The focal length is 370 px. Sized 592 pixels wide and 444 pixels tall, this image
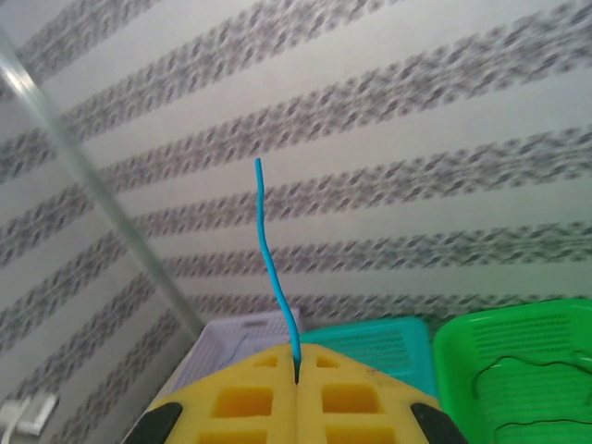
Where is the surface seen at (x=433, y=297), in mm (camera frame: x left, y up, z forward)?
(-249, -130, 659)

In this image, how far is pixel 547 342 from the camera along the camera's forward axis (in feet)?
1.86

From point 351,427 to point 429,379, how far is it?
0.53 m

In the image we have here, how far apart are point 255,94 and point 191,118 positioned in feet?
0.48

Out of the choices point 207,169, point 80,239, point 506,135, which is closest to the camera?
point 506,135

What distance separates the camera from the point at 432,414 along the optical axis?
2.37 inches

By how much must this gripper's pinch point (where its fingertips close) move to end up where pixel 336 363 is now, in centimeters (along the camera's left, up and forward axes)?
(-0.8, 0.5, -1.4)

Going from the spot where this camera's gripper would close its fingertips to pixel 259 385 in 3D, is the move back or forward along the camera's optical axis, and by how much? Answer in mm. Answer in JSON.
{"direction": "back", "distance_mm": 22}

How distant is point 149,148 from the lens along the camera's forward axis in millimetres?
741

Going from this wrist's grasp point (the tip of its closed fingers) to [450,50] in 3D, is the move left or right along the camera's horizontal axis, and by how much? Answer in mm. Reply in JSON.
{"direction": "right", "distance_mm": 184}

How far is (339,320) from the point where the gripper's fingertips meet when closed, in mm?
737

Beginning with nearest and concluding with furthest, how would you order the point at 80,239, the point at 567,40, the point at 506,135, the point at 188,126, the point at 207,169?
the point at 567,40 < the point at 506,135 < the point at 188,126 < the point at 207,169 < the point at 80,239

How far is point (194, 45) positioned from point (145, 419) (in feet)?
2.00

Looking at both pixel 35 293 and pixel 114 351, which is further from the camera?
pixel 114 351

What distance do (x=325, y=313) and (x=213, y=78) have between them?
1.725 ft

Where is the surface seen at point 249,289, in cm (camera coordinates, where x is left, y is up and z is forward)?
(11.3, -15.2, 87.5)

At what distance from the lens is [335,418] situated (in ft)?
0.20

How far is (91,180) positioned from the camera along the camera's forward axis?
85.0 centimetres

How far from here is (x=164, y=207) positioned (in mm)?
831

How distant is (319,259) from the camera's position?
2.372 feet

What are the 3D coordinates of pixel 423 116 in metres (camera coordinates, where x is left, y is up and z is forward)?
(-0.170, 0.147, 0.486)

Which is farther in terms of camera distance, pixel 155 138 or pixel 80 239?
pixel 80 239

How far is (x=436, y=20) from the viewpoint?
0.42 metres

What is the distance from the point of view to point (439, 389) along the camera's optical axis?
0.51 meters

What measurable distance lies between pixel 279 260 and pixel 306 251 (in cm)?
7.8

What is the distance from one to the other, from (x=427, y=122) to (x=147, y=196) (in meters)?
0.63

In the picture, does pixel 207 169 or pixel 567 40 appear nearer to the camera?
pixel 567 40
